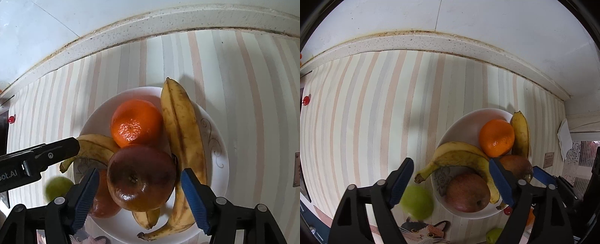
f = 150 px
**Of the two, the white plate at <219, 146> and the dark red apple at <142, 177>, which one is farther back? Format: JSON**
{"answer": "white plate"}

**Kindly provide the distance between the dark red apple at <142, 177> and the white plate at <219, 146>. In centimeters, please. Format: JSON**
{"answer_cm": 9.1}

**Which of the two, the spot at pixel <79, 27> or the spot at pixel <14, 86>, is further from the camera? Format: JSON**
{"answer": "spot at pixel <14, 86>"}

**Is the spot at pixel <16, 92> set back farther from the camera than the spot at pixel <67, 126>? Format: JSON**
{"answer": true}

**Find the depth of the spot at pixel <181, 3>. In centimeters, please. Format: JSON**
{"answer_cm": 17.5}

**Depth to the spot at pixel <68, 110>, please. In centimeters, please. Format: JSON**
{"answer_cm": 26.7}

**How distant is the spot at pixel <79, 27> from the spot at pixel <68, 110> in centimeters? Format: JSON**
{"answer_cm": 16.2}

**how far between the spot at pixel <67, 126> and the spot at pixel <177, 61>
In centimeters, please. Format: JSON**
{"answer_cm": 22.5}

